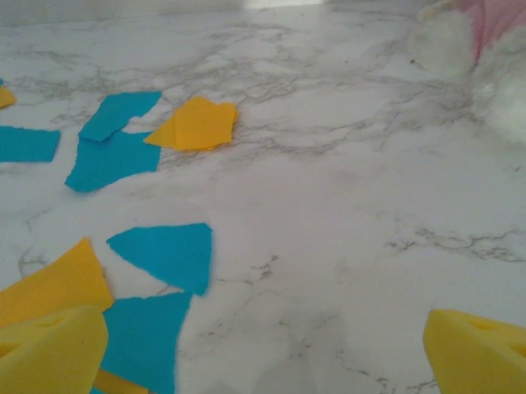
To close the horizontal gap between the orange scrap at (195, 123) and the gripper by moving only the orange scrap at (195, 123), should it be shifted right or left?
right
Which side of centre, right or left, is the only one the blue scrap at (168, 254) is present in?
left
